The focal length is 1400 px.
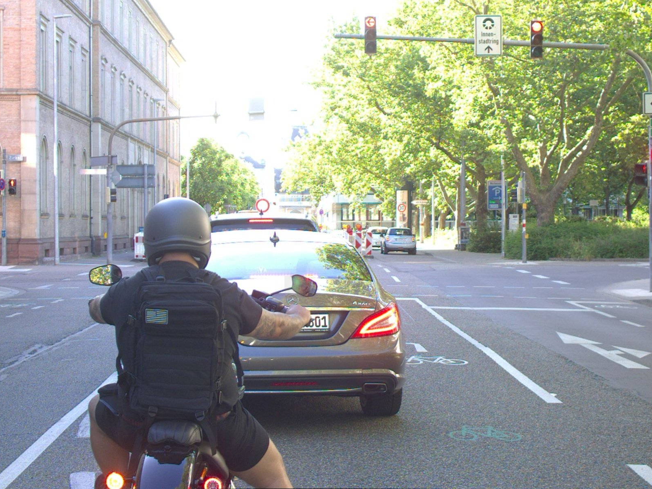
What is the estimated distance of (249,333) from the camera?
517cm

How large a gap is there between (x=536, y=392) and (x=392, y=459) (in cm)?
387

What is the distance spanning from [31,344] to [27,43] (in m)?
32.2

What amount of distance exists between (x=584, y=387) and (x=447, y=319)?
8.66m

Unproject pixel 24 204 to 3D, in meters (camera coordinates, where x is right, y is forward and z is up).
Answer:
(-10.43, 48.24, 1.36)

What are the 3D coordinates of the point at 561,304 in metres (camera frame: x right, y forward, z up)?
(4.43, 26.37, -1.12)

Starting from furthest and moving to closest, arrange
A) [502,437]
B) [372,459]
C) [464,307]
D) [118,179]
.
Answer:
[118,179]
[464,307]
[502,437]
[372,459]

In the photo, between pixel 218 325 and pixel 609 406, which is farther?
pixel 609 406

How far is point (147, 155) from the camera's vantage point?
73.8 m

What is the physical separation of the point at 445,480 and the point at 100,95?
174 feet

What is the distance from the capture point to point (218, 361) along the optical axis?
4.90 metres

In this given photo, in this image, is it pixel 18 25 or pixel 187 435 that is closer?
pixel 187 435

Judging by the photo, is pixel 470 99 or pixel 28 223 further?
pixel 470 99

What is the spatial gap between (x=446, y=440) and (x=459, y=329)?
33.5 ft

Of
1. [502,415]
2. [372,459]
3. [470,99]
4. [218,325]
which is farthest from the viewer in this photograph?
[470,99]

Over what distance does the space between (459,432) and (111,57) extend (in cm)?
5241

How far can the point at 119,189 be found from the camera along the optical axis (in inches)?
2502

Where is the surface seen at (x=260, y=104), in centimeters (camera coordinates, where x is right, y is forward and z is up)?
(-244, 5185, 516)

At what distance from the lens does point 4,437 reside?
9.99 m

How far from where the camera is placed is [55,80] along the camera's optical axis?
166 ft

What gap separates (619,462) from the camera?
9018 millimetres

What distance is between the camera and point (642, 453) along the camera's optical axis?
9.34 m

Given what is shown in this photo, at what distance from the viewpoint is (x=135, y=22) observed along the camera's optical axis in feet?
229
